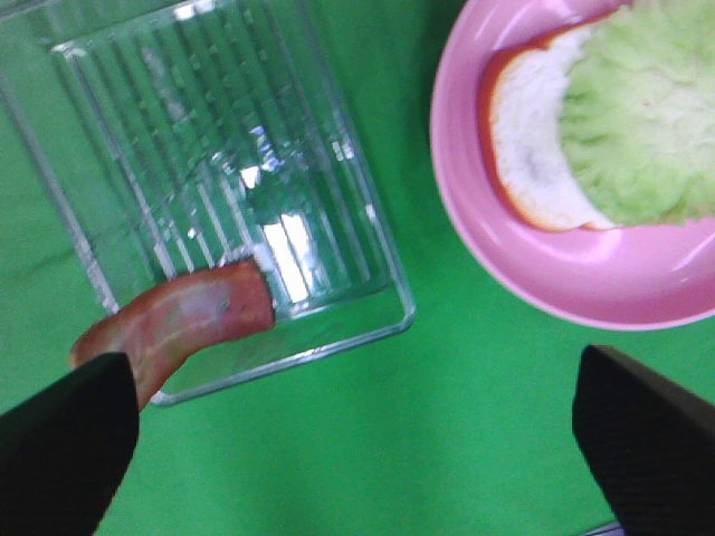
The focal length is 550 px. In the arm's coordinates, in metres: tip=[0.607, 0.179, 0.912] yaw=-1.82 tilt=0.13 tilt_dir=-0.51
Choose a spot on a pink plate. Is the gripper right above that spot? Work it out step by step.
Pink plate: at (637, 278)
Going straight down, the gripper lands at: (338, 222)
Error right in the image: about 0.162 m
Error up in the image: about -0.026 m
Image right, in the arm's axes = (cos(yaw), sin(yaw)) = (cos(-1.82), sin(-1.82)) = (-0.247, -0.969)
Image up, in the arm's axes = (-sin(yaw), cos(yaw)) = (0.969, -0.247)
Move = error right * image right + error up * image up = 0.162 * (-0.247, -0.969) + (-0.026) * (0.969, -0.247) = (-0.065, -0.151) m
New position = tip + move = (0.607, 0.179) + (-0.065, -0.151) = (0.542, 0.028) m
Length of the move = sqrt((-0.065)^2 + (-0.151)^2) = 0.164 m
Lined up (within 0.02 m)? 0.164 >= 0.02, so no
